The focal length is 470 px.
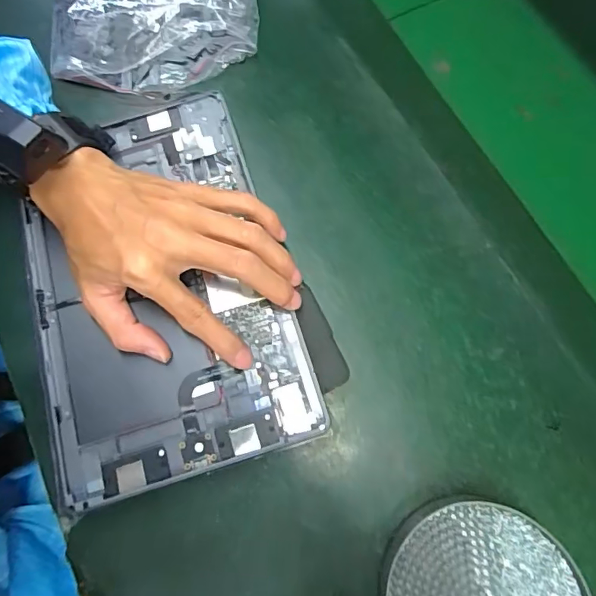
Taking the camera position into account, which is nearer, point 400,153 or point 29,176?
point 29,176

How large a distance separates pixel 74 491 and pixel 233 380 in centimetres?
11.5

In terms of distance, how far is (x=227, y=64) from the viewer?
38.0 centimetres

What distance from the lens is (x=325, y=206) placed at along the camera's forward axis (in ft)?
1.195

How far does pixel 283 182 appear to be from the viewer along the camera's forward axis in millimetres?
367

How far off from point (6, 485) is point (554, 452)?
0.447 meters

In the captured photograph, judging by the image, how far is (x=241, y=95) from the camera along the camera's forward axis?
1.253 ft

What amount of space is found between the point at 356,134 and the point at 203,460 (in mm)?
263

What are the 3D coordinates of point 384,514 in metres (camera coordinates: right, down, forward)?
(0.052, 0.132, 0.329)

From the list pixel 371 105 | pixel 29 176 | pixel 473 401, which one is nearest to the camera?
pixel 29 176

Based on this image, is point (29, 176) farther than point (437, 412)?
No

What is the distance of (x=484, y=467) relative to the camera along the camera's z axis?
33.6 cm

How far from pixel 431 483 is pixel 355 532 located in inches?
2.25

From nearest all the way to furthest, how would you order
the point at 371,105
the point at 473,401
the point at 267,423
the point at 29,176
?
the point at 29,176
the point at 267,423
the point at 473,401
the point at 371,105

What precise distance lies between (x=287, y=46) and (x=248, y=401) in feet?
0.971

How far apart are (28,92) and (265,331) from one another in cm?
22.7

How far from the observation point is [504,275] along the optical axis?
1.183 feet

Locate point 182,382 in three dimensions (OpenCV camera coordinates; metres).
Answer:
(-0.077, 0.053, 0.316)

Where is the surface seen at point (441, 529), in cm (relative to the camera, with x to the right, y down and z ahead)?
(8.5, 13.6, 32.3)

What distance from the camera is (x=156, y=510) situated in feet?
1.061

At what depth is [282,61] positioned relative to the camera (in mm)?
387

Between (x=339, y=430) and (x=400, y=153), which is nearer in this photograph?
(x=339, y=430)

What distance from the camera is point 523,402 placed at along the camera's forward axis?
34.5 cm
